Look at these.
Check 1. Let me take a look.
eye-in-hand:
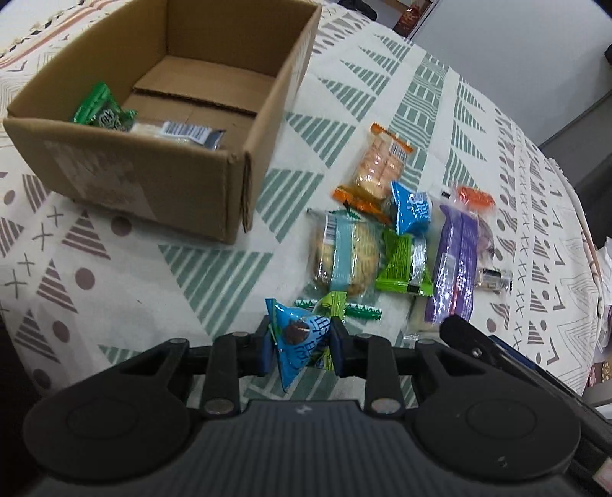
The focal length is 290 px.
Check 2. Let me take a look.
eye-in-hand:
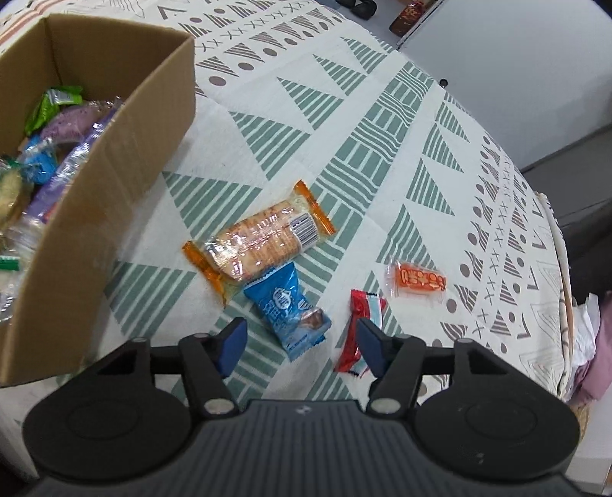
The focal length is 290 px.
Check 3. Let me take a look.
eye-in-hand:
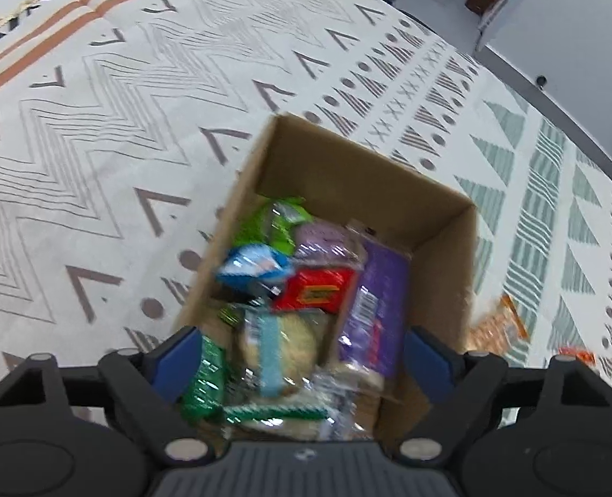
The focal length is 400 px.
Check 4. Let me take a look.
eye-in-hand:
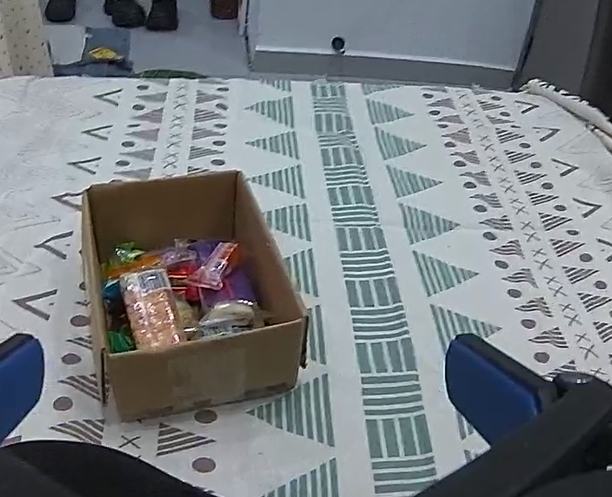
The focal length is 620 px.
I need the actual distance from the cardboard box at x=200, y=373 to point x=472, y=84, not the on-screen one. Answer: 176.7 cm.
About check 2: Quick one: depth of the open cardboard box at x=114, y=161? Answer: 10.1 cm.
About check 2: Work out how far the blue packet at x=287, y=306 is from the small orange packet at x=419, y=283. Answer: 12.6 cm.
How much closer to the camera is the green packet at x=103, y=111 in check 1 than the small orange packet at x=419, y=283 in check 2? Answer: 9.2 cm.
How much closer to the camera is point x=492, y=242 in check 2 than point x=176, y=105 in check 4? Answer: 52.7 cm.
